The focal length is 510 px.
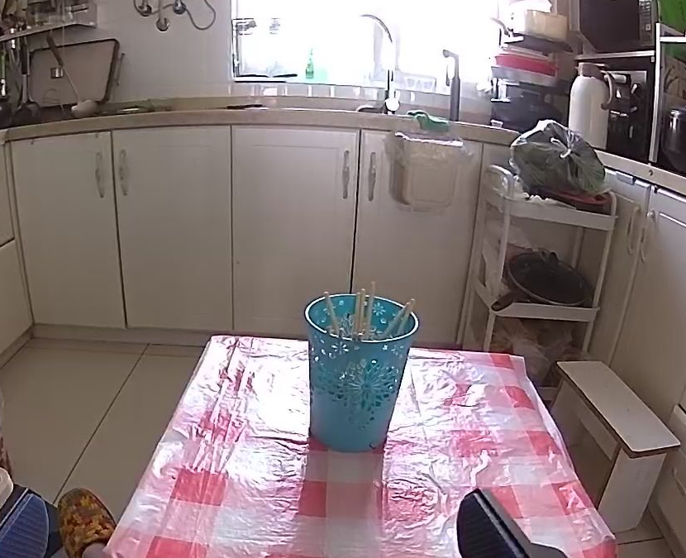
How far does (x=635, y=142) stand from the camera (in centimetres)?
143.0

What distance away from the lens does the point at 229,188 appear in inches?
58.49

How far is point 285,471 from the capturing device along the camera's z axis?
544 mm

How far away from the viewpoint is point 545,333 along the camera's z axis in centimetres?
145.9

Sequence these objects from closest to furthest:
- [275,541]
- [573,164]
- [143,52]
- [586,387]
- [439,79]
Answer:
1. [275,541]
2. [586,387]
3. [573,164]
4. [143,52]
5. [439,79]

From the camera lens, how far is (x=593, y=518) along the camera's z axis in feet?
1.570

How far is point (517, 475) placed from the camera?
0.563 metres

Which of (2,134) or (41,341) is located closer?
(2,134)

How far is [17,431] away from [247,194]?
3.163 ft

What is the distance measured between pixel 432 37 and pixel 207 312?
1.417 m

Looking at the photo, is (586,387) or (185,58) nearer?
(586,387)

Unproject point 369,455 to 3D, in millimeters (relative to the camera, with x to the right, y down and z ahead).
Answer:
(36, 210, 588)

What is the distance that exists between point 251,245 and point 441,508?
1.171m

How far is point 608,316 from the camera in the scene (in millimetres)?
1364

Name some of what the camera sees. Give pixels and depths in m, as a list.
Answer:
- white stool [625,441]: 0.926 m
- red-and-white checked cloth [336,524]: 0.474 m
- blue perforated holder [359,375]: 0.547 m

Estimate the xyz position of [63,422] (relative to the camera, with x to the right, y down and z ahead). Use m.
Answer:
(-0.768, 0.388, 1.210)

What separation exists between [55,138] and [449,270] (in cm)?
131.3

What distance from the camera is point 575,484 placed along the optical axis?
0.541m
